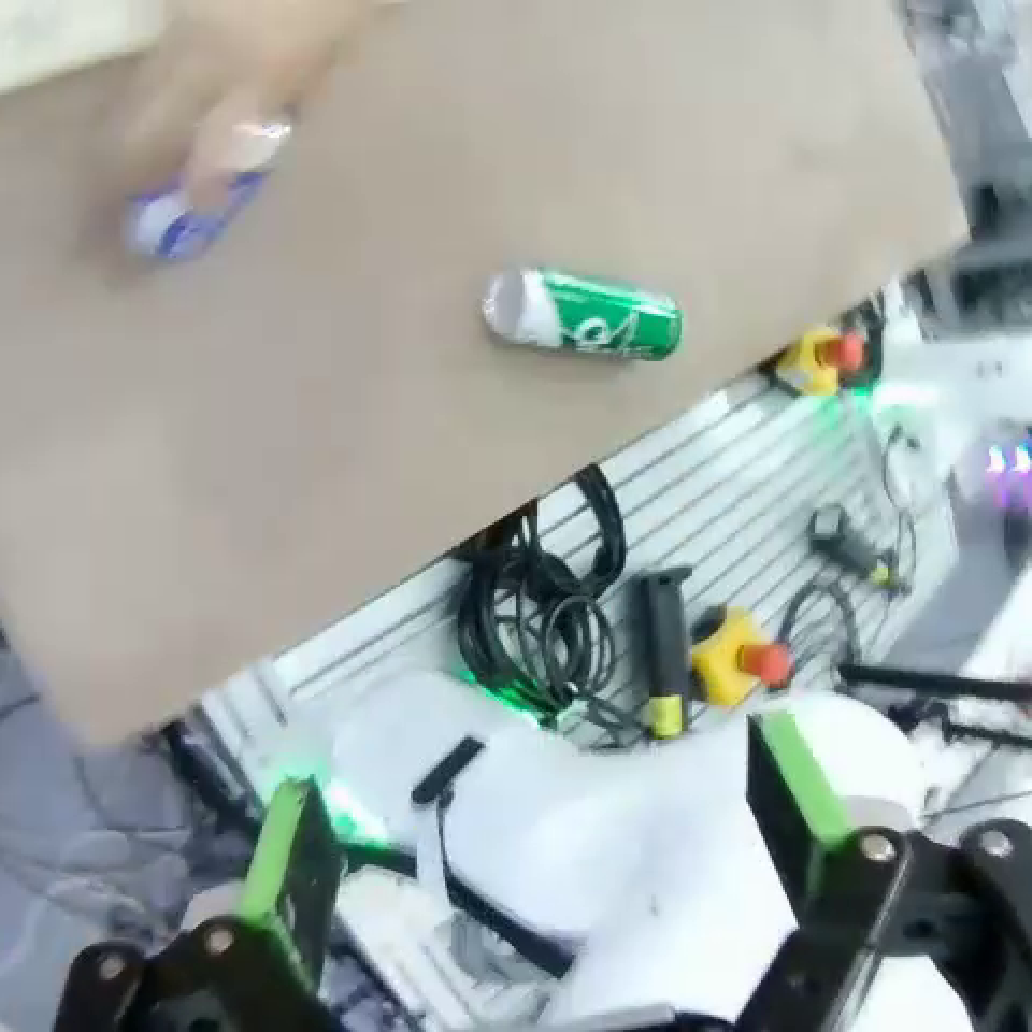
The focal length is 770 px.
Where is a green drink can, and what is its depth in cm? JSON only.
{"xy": [534, 306], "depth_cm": 45.3}
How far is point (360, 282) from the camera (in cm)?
44.2
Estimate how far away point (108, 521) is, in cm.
37.1
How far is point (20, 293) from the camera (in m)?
0.330
